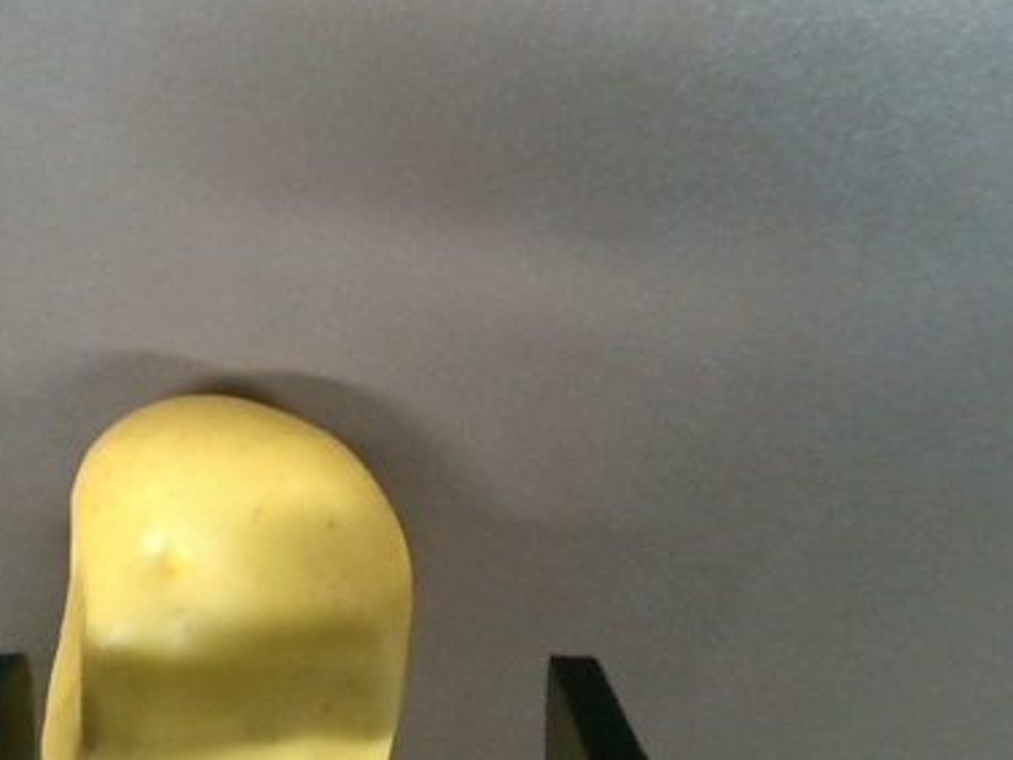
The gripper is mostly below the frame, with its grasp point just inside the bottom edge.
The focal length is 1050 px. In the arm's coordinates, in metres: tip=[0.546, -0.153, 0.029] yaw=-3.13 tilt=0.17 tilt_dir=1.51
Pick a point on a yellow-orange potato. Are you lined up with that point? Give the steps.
Yellow-orange potato: pixel (227, 670)
Where the gripper would land: (289, 737)
Gap right in the picture ≈ -0.008 m
Gap up in the picture ≈ 0.019 m
Picture right, in the arm's axes = (cos(yaw), sin(yaw)) = (cos(-3.13), sin(-3.13)) = (-1.000, -0.012)
Picture up, in the arm's axes = (-sin(yaw), cos(yaw)) = (0.012, -1.000)
Move = gap right · picture right + gap up · picture up = -0.008 · (-1.000, -0.012) + 0.019 · (0.012, -1.000) = (0.008, -0.019) m
New position = tip + move = (0.546, -0.153) + (0.008, -0.019) = (0.554, -0.172) m
Length of the move = √(0.008² + (-0.019)²) = 0.021 m
Lined up (within 0.02 m)? 0.021 ≥ 0.02, so no
